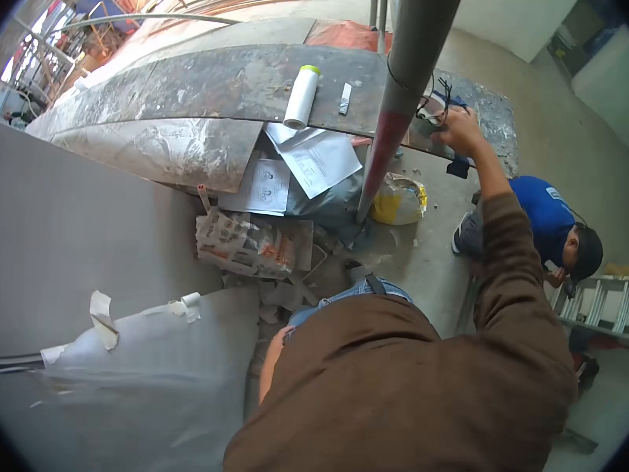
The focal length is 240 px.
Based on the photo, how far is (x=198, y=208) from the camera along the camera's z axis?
1080mm

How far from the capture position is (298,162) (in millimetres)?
906

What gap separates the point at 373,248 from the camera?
53.01 inches

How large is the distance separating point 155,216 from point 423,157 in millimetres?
1393

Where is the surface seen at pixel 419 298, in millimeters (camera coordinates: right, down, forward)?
(614, 369, 1293)

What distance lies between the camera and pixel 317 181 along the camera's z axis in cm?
91.3

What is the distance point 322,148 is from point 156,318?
0.907m

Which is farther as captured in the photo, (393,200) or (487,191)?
(393,200)

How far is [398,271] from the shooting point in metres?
1.328

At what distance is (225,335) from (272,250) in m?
0.473

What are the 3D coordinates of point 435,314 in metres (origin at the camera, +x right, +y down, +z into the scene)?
(0.724, 0.474, 1.268)

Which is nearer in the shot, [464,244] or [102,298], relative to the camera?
[102,298]

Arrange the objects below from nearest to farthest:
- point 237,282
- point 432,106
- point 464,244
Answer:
point 432,106, point 464,244, point 237,282

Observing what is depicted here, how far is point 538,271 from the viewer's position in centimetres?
23.3

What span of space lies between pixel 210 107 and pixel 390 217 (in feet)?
3.104

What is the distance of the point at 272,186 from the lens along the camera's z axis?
0.940 m

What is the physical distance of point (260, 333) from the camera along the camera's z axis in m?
1.327

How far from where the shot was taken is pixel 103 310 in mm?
452

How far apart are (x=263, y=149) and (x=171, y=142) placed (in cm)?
43.4

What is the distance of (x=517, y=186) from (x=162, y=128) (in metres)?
1.566

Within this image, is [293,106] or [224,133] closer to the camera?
[293,106]

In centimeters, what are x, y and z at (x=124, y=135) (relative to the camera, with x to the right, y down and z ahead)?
(-101.1, -52.2, 90.1)

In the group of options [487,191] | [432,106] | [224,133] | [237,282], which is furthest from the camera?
[237,282]
